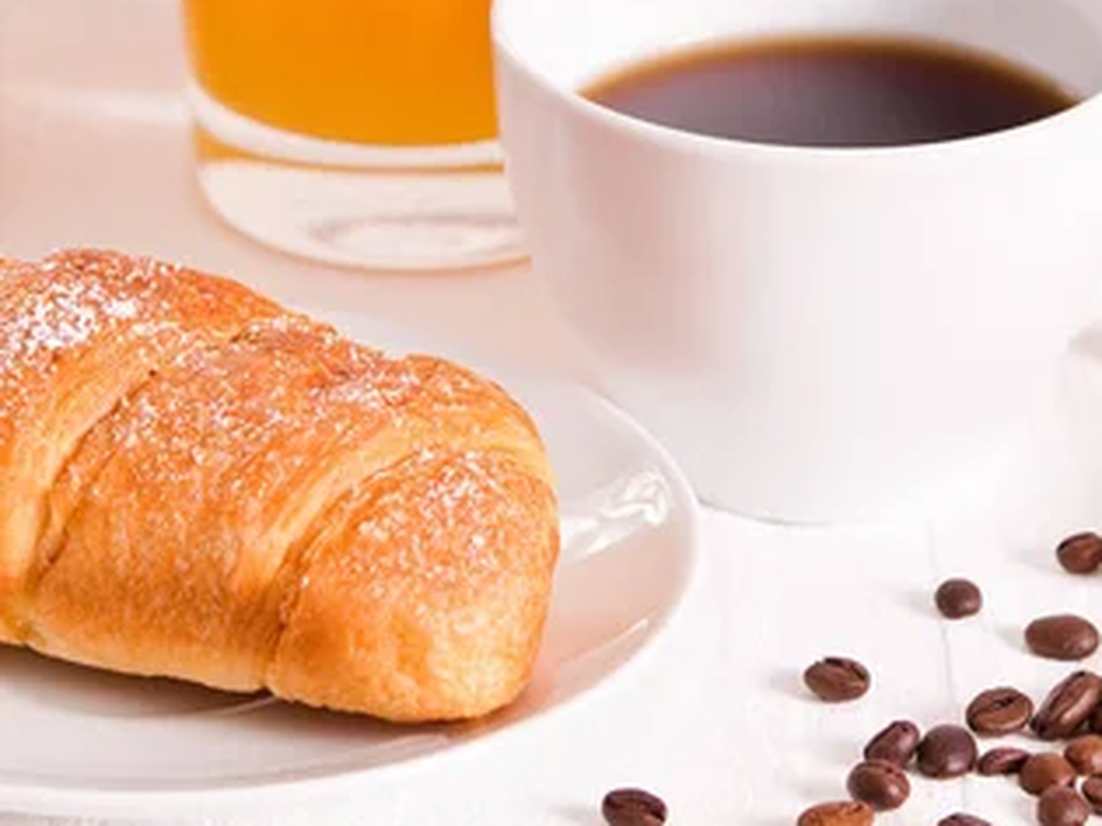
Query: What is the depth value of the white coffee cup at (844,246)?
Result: around 65cm
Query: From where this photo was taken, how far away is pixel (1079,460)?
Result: around 69cm
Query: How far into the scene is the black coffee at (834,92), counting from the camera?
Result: around 69cm
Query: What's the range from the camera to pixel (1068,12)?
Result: around 69cm
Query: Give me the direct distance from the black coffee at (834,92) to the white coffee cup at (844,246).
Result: around 5cm
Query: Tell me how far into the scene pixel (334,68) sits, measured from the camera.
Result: around 74cm
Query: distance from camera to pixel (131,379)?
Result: around 63cm
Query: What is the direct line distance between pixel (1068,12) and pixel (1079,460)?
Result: around 6cm
